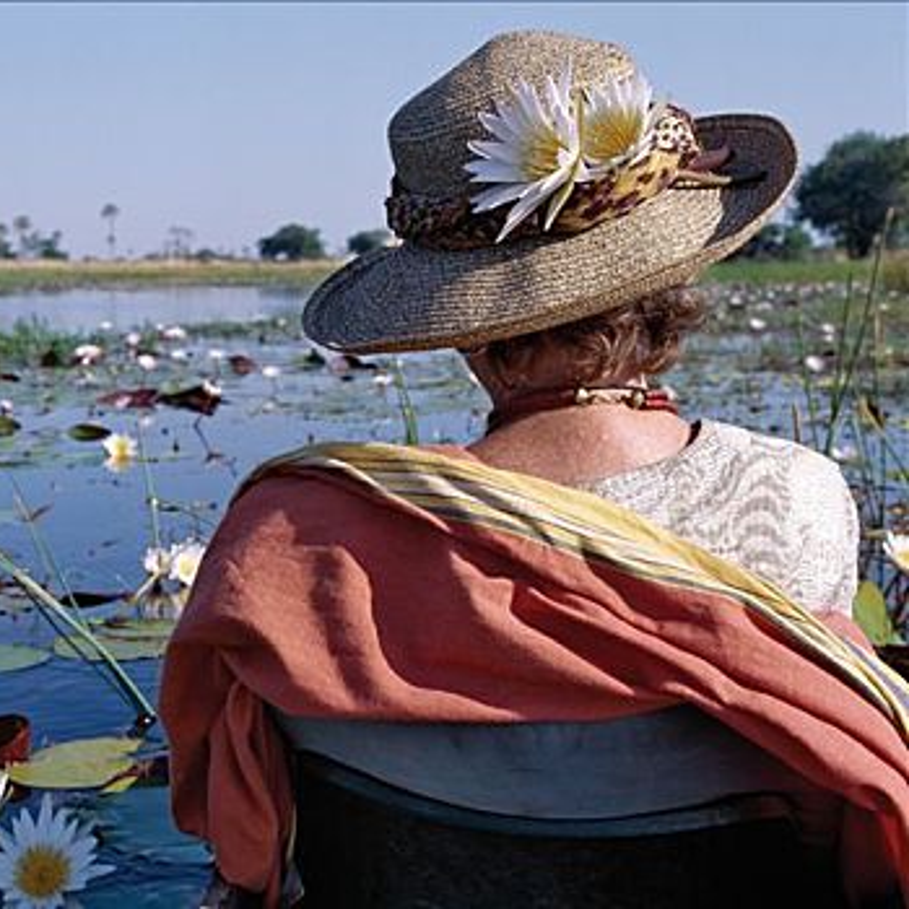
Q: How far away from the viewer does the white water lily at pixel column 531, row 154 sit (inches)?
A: 69.4 inches
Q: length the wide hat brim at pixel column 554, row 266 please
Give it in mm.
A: 358 millimetres
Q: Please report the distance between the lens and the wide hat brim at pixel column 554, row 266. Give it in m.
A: 1.782 metres
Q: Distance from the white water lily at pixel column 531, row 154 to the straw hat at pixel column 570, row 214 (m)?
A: 0.056 metres
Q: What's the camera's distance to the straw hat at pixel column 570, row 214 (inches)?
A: 70.5 inches
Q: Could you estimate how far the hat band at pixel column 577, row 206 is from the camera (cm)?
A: 178.8 centimetres
